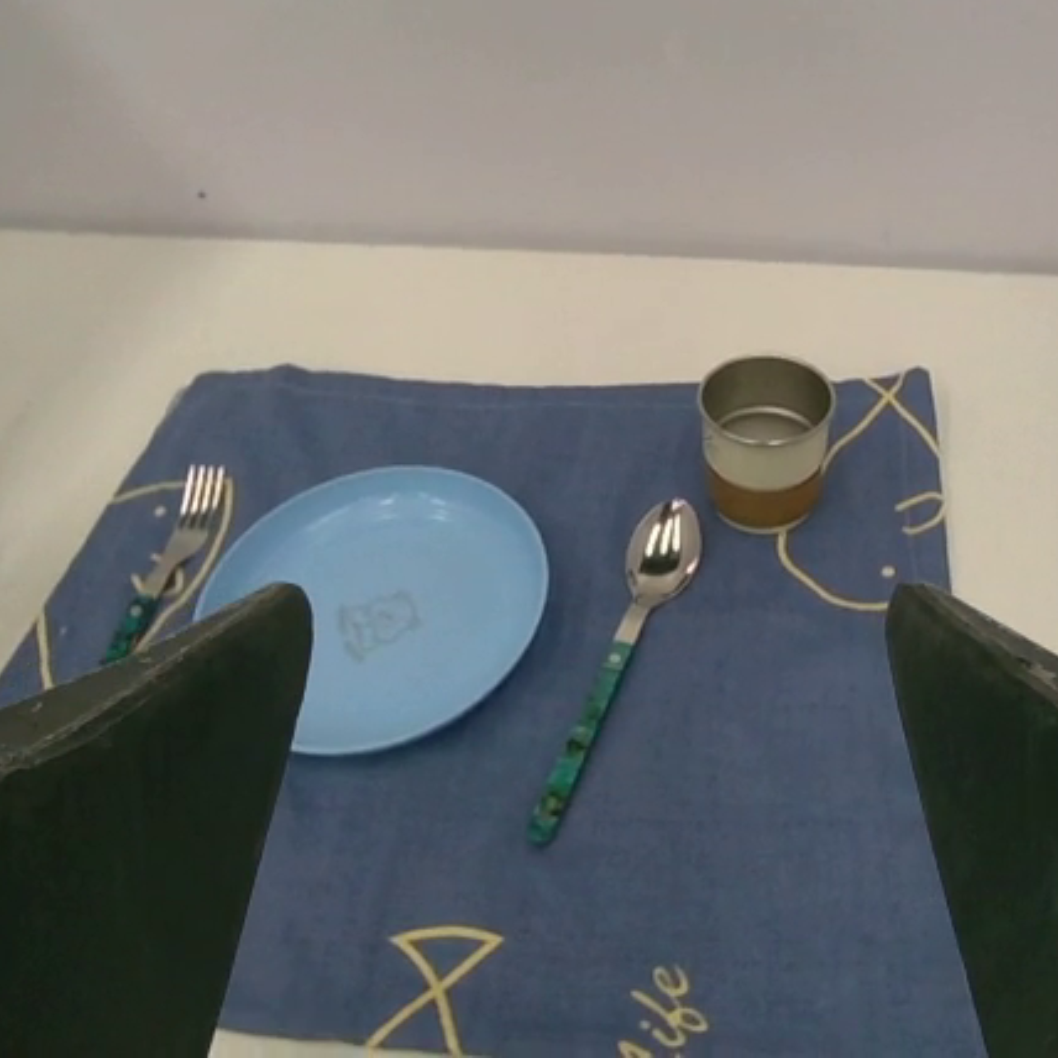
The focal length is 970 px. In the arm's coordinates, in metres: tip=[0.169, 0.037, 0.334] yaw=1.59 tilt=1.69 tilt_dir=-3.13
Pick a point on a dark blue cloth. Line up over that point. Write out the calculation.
Dark blue cloth: pixel (732, 898)
Going straight down, the gripper lands: below the image
Error right in the image ≈ 0.034 m
Error up in the image ≈ 0.089 m
Image right, in the arm's axes = (cos(yaw), sin(yaw)) = (cos(1.59), sin(1.59)) = (-0.019, 1.000)
Image up, in the arm's axes = (-sin(yaw), cos(yaw)) = (-1.000, -0.019)
Move = error right × image right + error up × image up = 0.034 × (-0.019, 1.000) + 0.089 × (-1.000, -0.019) = (-0.090, 0.032) m
New position = tip + move = (0.169, 0.037) + (-0.090, 0.032) = (0.079, 0.069) m
Distance to move = √((-0.090)² + 0.032²) = 0.096 m
Lined up to begin with (within 0.02 m)? 0.096 ≥ 0.02, so no
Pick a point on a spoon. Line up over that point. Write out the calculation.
Spoon: pixel (666, 540)
Going straight down, the gripper lands: below the image
Error right in the image ≈ 0.011 m
Error up in the image ≈ 0.284 m
Image right, in the arm's axes = (cos(yaw), sin(yaw)) = (cos(1.59), sin(1.59)) = (-0.019, 1.000)
Image up, in the arm's axes = (-sin(yaw), cos(yaw)) = (-1.000, -0.019)
Move = error right × image right + error up × image up = 0.011 × (-0.019, 1.000) + 0.284 × (-1.000, -0.019) = (-0.284, 0.006) m
New position = tip + move = (0.169, 0.037) + (-0.284, 0.006) = (-0.115, 0.043) m
Distance to move = √((-0.284)² + 0.006²) = 0.284 m
Lined up to begin with (within 0.02 m)? 0.284 ≥ 0.02, so no
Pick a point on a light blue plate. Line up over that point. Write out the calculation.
Light blue plate: pixel (418, 564)
Going straight down, the gripper lands: below the image
Error right in the image ≈ -0.136 m
Error up in the image ≈ 0.290 m
Image right, in the arm's axes = (cos(yaw), sin(yaw)) = (cos(1.59), sin(1.59)) = (-0.019, 1.000)
Image up, in the arm's axes = (-sin(yaw), cos(yaw)) = (-1.000, -0.019)
Move = error right × image right + error up × image up = -0.136 × (-0.019, 1.000) + 0.290 × (-1.000, -0.019) = (-0.287, -0.142) m
New position = tip + move = (0.169, 0.037) + (-0.287, -0.142) = (-0.118, -0.105) m
Distance to move = √((-0.287)² + (-0.142)²) = 0.320 m
Lined up to begin with (within 0.02 m)? 0.320 ≥ 0.02, so no
